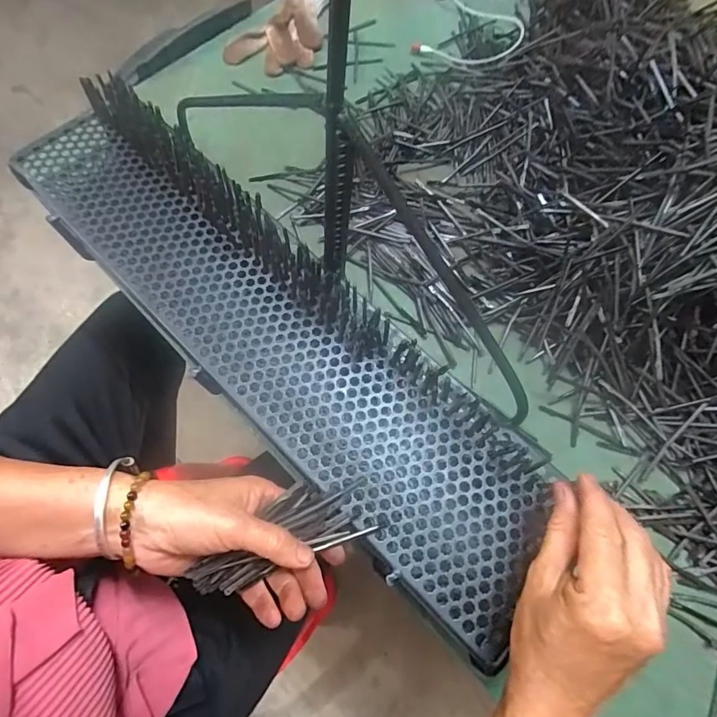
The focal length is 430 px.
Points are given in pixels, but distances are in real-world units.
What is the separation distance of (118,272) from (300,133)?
11.97 inches

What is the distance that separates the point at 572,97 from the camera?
0.50 meters

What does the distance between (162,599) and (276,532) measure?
17.8 cm

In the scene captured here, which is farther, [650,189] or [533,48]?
[533,48]

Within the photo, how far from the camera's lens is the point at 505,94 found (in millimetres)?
556

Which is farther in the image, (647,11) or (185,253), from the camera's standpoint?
(647,11)

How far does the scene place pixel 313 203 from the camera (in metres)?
0.50

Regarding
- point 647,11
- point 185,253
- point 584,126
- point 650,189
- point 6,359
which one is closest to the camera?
point 185,253

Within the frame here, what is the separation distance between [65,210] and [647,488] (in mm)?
607

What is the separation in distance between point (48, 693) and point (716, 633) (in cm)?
49.1

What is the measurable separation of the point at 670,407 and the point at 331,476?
1.111 feet

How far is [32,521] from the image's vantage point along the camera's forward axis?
256 millimetres

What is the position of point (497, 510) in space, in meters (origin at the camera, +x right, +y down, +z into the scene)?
(0.104, 0.114, 0.323)

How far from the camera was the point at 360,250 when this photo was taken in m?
0.49

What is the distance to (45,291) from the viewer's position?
3.770 ft

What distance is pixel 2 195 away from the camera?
4.020ft

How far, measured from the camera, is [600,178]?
45.6cm

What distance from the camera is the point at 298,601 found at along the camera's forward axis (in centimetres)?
27.3

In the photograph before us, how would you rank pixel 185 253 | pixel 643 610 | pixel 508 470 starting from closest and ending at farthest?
pixel 643 610 → pixel 508 470 → pixel 185 253

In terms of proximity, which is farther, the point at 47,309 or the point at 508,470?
the point at 47,309

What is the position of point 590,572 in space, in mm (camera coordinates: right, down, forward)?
(122, 113, 230)

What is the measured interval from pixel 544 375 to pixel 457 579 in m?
0.23

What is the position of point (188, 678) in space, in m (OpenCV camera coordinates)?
(-0.137, 0.258, 0.339)
